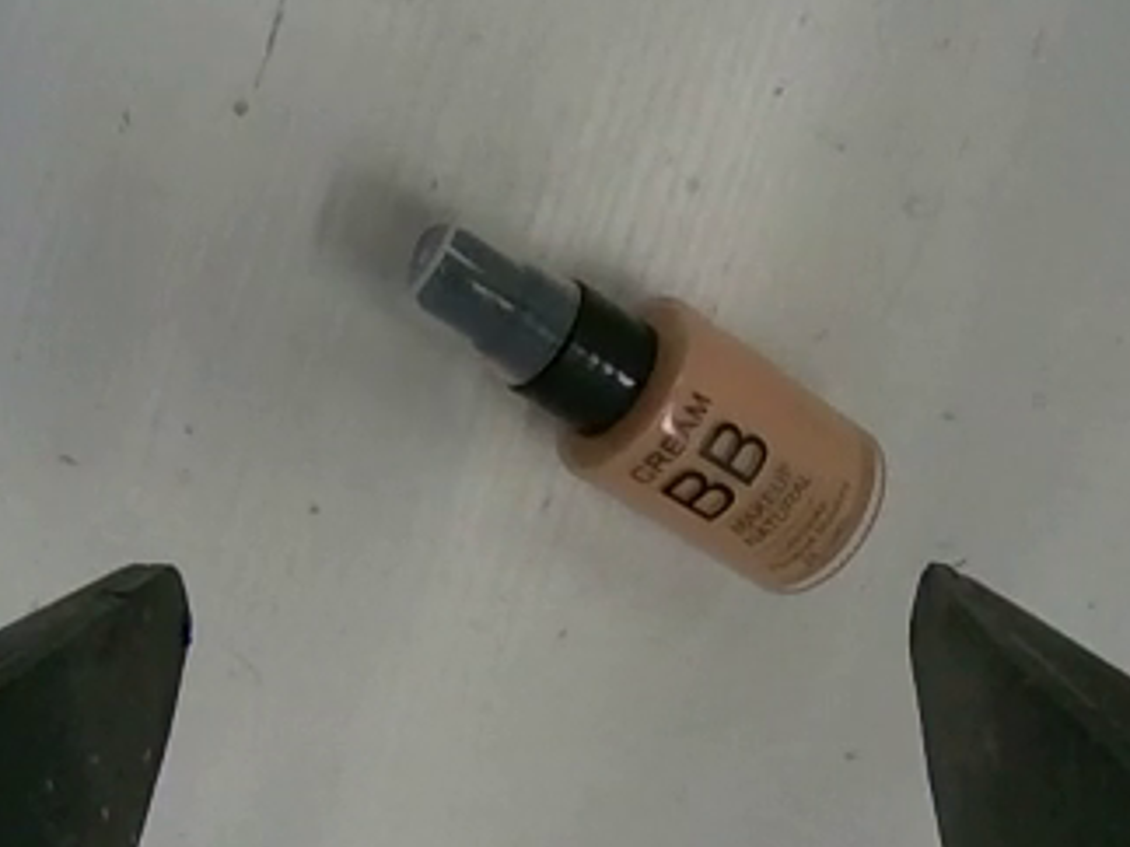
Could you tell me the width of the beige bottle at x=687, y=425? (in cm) 3.5 cm
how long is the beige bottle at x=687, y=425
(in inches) 3.8 in
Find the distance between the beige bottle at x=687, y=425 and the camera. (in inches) 9.2 in
